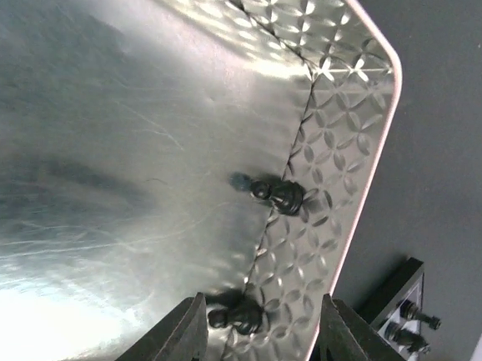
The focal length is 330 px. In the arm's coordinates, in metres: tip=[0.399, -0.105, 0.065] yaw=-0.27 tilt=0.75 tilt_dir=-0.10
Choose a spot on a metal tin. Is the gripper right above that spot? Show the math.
Metal tin: at (361, 167)
Spot straight below the gripper: (173, 249)
Error right in the picture ≈ 0.060 m
Error up in the picture ≈ 0.033 m
Picture right, in the arm's axes = (cos(yaw), sin(yaw)) = (cos(-0.27), sin(-0.27)) = (0.964, -0.267)
Picture up, in the arm's axes = (-sin(yaw), cos(yaw)) = (0.267, 0.964)
Move = error right · picture right + error up · picture up = 0.060 · (0.964, -0.267) + 0.033 · (0.267, 0.964) = (0.067, 0.016) m
Target = tip + move = (0.399, -0.105) + (0.067, 0.016) = (0.466, -0.089) m
Distance to move = √(0.067² + 0.016²) = 0.069 m
Lined up (within 0.02 m)? 0.069 ≥ 0.02, so no
